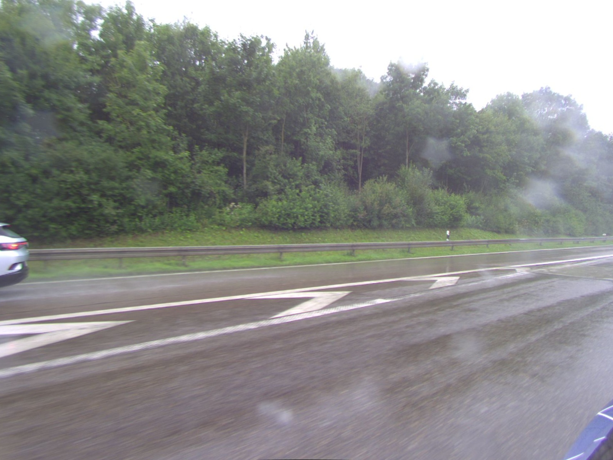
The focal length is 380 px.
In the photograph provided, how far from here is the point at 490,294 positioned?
8.54 meters

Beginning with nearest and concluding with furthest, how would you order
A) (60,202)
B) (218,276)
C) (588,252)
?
(218,276), (60,202), (588,252)

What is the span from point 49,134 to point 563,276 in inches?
793

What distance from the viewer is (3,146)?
14.3 meters

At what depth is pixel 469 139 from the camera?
122 ft

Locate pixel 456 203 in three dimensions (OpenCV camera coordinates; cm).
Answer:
(1190, -202, 3029)

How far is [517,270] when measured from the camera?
13.1 meters

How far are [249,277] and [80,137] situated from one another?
564 inches

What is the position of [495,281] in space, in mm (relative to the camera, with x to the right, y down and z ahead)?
(5174, 1353, 10457)

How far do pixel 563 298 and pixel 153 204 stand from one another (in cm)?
1611

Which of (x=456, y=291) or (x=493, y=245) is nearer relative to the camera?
(x=456, y=291)

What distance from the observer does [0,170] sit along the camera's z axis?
45.6 feet

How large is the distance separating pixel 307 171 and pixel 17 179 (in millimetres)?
15849

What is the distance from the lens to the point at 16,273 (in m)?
7.54

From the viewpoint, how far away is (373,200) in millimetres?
24945

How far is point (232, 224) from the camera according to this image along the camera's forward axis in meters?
19.8

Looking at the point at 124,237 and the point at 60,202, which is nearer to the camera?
the point at 60,202

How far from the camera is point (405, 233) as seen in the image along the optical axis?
26.1 m

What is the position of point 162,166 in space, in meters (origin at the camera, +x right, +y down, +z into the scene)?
(-7.15, -3.05, 18.78)

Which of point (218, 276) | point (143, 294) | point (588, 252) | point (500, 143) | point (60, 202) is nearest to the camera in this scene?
point (143, 294)

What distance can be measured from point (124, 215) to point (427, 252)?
15.2 metres

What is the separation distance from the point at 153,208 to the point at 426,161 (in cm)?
3083

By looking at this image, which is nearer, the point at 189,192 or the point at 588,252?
the point at 189,192
